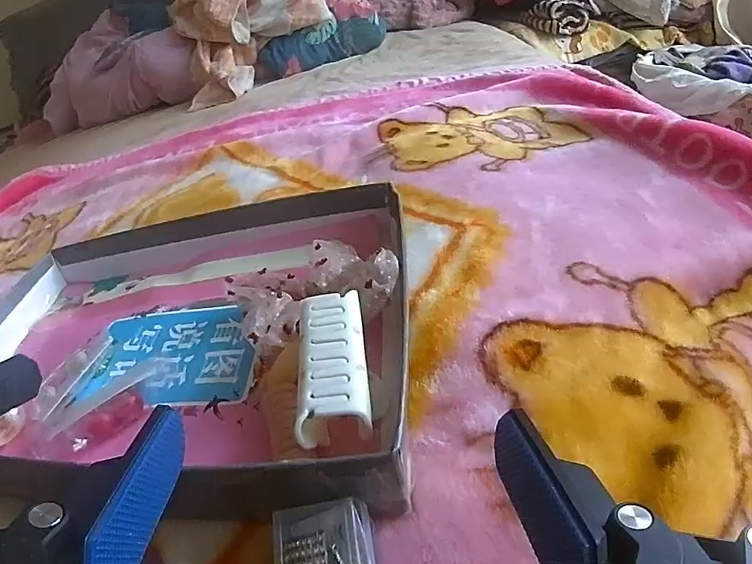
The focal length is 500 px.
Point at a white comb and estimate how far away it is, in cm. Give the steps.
Pixel: (332, 375)
Edge pixels: (300, 372), (366, 367)
Span in the image = sqrt((366 - 300)^2 + (372 - 367)^2) = 66 px
Real span: about 2.6 cm
Depth = focal length * real span / span in the image = 500 * 2.6 / 66 = 19.7 cm
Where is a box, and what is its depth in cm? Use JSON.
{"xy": [363, 216], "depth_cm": 34.1}
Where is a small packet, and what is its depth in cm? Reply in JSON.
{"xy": [323, 545], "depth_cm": 14.3}
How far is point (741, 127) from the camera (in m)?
0.83
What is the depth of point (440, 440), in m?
0.19
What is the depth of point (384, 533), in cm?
16.3
